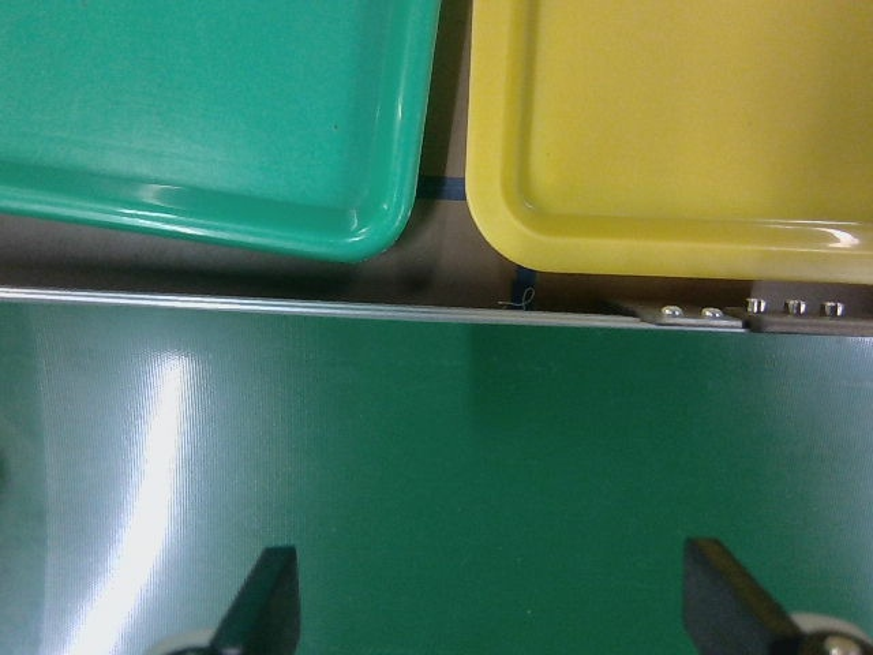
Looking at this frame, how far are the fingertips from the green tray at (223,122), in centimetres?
21.1 cm.
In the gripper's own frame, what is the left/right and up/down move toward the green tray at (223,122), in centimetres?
Left 10.5 cm, up 13.3 cm.
